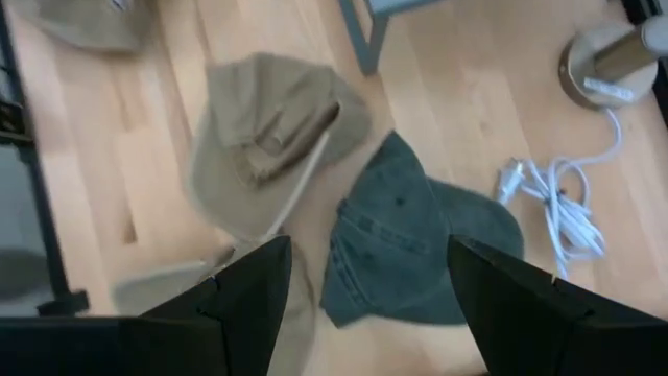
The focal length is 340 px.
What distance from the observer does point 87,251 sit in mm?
394

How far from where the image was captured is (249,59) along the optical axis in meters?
0.39

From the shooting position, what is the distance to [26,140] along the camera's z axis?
39.3 cm

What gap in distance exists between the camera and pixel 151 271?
0.39 meters

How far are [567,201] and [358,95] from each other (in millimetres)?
255

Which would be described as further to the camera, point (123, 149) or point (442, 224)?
point (123, 149)

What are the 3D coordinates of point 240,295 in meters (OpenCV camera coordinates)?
(-0.018, 0.020, 0.065)

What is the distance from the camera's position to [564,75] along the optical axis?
387 millimetres

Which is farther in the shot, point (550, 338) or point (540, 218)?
point (540, 218)

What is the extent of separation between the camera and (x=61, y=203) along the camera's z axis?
1.305ft

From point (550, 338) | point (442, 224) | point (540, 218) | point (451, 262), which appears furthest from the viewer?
point (540, 218)

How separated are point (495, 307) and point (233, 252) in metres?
0.33

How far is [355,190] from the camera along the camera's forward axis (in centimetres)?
33.1

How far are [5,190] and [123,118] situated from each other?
0.16 meters

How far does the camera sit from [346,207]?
1.090 feet

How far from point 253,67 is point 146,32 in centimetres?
14.4

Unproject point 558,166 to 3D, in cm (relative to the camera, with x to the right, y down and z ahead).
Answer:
(25.7, -2.8, 38.4)
